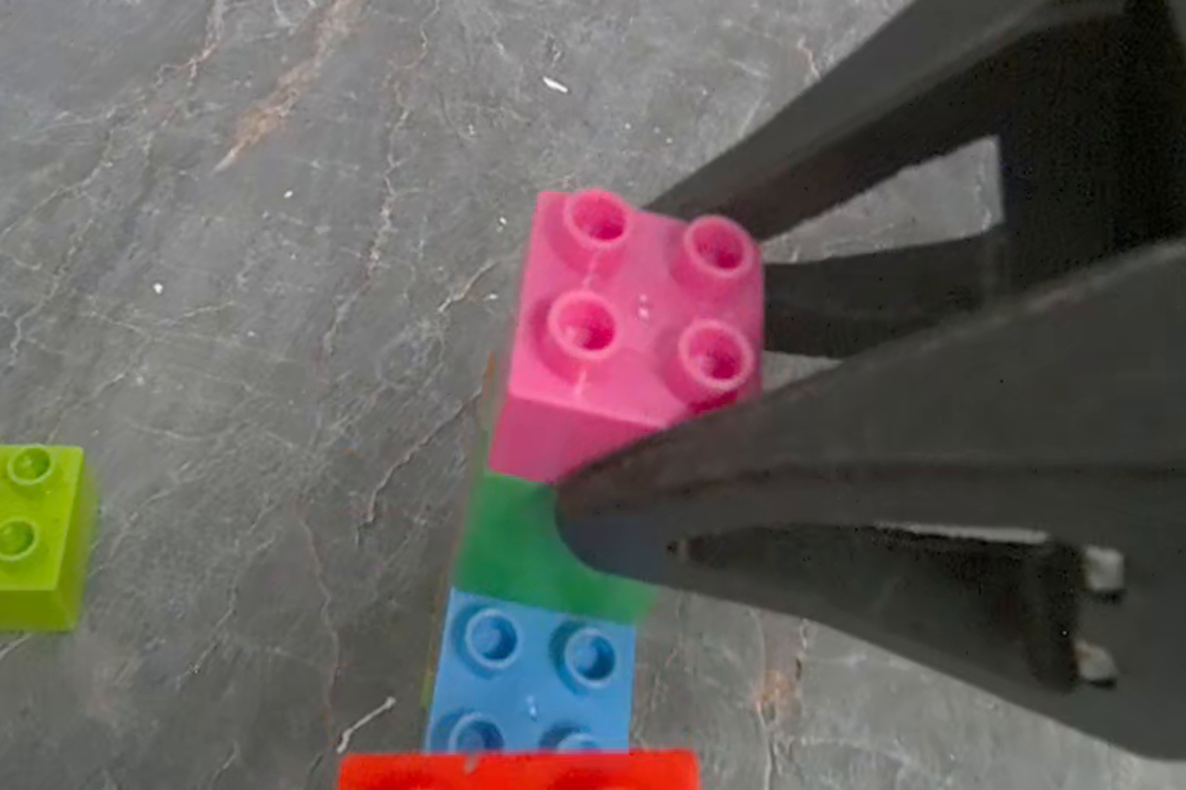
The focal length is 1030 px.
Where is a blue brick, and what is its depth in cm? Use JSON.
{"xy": [536, 670], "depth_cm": 16.4}
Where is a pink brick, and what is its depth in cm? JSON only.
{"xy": [638, 327], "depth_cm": 13.0}
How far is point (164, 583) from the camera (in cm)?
22.6
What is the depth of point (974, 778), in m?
0.227
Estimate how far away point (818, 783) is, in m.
0.221
